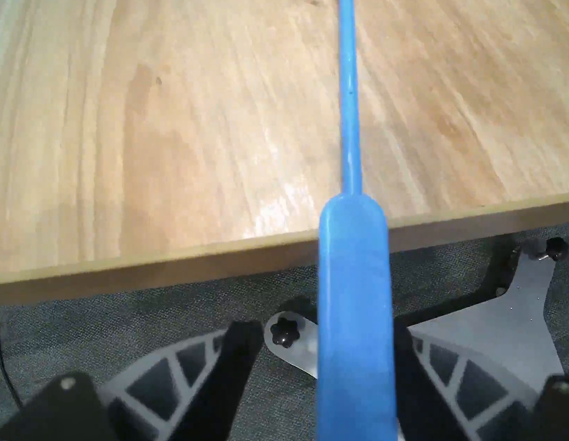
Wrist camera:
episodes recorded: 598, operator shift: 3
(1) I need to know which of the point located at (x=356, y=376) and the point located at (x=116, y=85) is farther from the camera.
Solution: the point located at (x=116, y=85)
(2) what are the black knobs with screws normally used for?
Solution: fastening parts together
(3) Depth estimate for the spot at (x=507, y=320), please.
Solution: approximately 74.1 centimetres
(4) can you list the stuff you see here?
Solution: a blue tool with a thin shaft, a wooden board, dark fabric, gripper fingers and grey plates with black knobs.
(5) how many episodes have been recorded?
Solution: 598 episodes have been recorded.
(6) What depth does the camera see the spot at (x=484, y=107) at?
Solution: approximately 12.6 centimetres
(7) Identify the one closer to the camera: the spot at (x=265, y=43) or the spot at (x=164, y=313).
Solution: the spot at (x=265, y=43)
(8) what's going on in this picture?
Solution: a robot gripper is around the wide end of a long blue tool that stretches out over a wooden surface.
